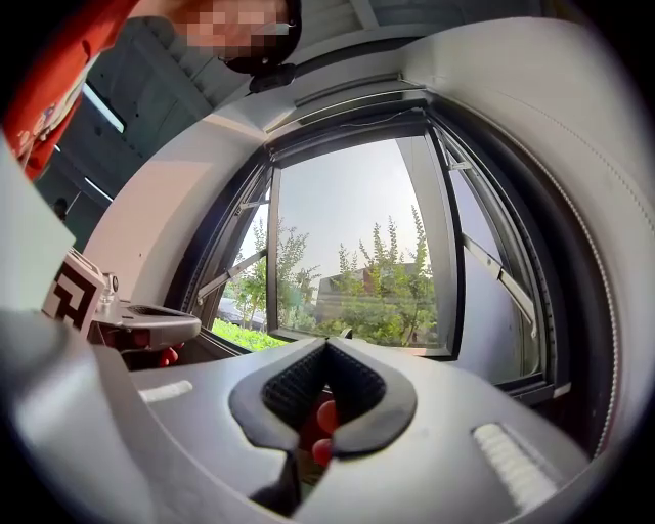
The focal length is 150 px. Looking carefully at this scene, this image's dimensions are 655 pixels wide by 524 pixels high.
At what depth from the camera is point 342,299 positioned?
0.519 m

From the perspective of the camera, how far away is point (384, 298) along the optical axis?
1.544 ft

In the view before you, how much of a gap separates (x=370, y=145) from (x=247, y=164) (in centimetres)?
49.2

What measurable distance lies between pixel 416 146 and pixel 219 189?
705 mm

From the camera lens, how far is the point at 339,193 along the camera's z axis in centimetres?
54.2

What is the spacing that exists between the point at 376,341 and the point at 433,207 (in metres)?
0.476

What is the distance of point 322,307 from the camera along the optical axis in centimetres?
54.4

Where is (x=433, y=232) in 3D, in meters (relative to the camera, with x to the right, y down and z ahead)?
(0.325, -0.094, 0.419)

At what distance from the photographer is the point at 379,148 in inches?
19.36

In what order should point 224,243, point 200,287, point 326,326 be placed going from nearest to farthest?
point 200,287, point 224,243, point 326,326

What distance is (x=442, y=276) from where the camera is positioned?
1.308 feet

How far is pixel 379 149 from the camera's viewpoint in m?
0.491

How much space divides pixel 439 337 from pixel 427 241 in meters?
0.301

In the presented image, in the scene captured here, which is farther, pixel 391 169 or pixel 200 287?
pixel 391 169

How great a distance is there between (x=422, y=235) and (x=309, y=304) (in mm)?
453

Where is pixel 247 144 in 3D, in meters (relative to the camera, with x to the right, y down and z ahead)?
(-0.335, -0.491, 0.505)

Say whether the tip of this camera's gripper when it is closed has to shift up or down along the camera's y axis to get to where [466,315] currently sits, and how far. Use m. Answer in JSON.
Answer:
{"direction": "down", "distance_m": 0.092}

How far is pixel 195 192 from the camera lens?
1.142 feet

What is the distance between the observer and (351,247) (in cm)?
51.5

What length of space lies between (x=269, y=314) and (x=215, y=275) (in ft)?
0.928

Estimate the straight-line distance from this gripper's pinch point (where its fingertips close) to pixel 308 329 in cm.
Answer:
50.2

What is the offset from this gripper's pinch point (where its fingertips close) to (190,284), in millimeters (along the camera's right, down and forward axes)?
(-343, 0, 210)

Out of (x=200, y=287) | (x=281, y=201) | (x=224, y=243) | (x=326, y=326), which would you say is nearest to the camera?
(x=200, y=287)

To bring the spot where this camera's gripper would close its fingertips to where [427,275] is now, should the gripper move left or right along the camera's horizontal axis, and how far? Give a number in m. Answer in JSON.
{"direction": "right", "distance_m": 0.308}

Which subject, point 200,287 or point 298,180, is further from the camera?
point 298,180

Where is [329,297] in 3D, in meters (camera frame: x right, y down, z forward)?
(0.003, 0.121, 0.537)

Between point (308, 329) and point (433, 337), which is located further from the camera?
point (308, 329)
